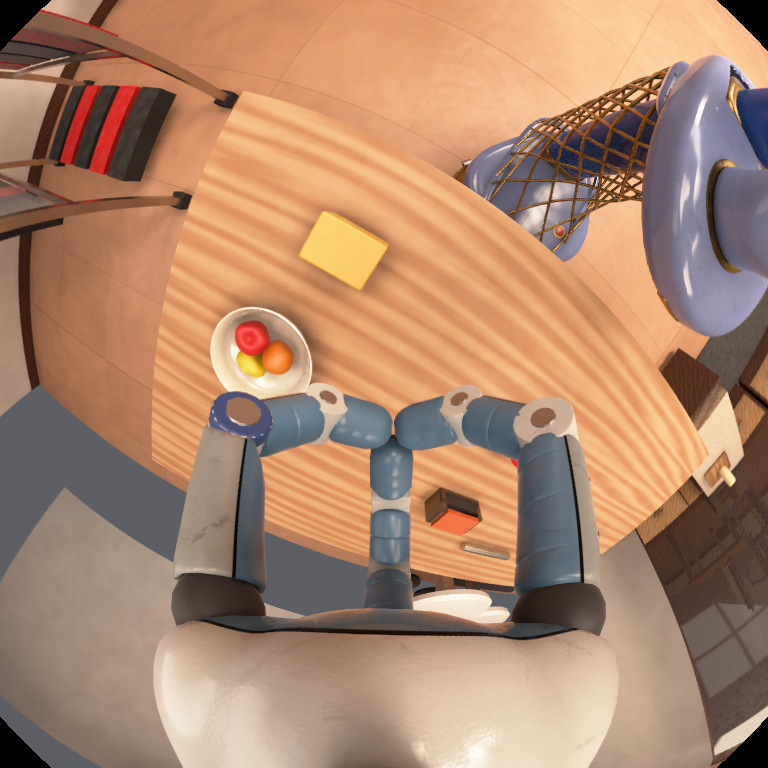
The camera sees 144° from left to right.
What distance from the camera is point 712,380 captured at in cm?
92.1

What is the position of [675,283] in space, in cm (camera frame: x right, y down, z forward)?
(36.7, -12.6, 24.5)

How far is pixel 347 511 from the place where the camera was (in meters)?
0.670

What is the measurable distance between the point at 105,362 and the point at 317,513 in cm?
190.4

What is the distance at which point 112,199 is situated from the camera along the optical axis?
59.7 cm

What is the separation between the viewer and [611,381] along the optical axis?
47.8cm

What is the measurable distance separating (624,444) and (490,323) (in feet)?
1.582

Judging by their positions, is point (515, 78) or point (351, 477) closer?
point (351, 477)

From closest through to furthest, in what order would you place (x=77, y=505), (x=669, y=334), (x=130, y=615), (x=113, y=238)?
(x=113, y=238) < (x=669, y=334) < (x=130, y=615) < (x=77, y=505)

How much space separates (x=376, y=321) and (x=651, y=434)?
2.324ft

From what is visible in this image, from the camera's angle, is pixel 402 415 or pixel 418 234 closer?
pixel 402 415

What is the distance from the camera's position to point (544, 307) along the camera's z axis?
16.59 inches

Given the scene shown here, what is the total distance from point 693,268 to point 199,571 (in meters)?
0.480

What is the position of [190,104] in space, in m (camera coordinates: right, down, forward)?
(-0.875, -1.264, 0.763)

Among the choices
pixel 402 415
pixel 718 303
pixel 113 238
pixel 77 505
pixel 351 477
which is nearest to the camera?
pixel 402 415

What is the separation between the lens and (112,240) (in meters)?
1.061

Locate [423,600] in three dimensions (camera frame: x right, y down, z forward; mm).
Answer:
(255, 1398, 1625)

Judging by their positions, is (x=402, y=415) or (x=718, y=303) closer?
(x=402, y=415)

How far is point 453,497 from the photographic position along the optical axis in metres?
0.609

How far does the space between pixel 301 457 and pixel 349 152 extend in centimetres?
54.1

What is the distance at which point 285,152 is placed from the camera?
0.324m

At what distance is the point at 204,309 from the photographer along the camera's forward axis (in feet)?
1.445

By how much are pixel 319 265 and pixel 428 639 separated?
371 millimetres
